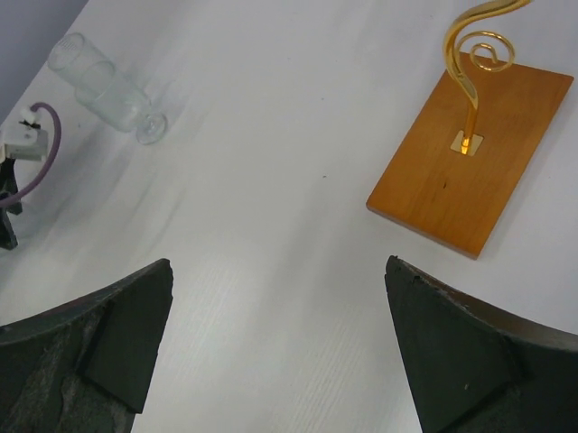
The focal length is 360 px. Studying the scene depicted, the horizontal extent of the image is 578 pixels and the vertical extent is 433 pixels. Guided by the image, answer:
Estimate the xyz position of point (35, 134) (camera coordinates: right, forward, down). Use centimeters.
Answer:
(-31.5, 43.5, -10.5)

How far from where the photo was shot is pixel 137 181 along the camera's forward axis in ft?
1.724

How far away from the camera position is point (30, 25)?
2.384 feet

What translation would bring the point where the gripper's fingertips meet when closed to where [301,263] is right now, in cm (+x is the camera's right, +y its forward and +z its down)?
(1.8, 25.0, 3.0)

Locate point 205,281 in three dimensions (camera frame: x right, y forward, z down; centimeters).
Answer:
(-10.2, 43.1, 7.6)

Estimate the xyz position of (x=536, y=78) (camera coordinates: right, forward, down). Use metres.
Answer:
(0.257, 0.364, -0.146)

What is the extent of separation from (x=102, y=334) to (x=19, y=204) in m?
0.573

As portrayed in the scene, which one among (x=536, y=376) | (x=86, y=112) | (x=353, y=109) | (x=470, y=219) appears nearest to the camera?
(x=536, y=376)

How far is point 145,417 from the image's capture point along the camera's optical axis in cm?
39.7

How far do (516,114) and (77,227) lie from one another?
594 millimetres

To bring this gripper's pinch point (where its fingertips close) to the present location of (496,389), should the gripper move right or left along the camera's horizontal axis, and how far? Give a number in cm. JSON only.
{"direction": "right", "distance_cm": 4.7}

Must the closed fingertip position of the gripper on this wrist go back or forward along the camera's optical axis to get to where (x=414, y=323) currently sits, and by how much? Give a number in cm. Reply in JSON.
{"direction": "back", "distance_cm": 3.2}

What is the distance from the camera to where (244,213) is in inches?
17.56

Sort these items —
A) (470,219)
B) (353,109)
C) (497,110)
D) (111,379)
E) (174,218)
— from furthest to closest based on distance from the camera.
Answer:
1. (174,218)
2. (353,109)
3. (497,110)
4. (470,219)
5. (111,379)

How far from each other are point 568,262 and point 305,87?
0.359m

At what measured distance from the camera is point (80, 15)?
0.745 meters

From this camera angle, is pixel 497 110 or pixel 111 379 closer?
pixel 111 379

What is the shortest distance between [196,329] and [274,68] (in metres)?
0.374

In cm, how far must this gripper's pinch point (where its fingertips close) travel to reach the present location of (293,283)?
25.1

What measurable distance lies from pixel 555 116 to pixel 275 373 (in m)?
0.395

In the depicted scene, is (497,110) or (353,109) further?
(353,109)

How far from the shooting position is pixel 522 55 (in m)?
0.398

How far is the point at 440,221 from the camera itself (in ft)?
1.140

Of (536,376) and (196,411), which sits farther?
(196,411)

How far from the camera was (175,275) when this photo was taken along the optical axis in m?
0.448

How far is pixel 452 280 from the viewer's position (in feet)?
1.127

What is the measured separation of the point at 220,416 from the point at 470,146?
1.260 feet
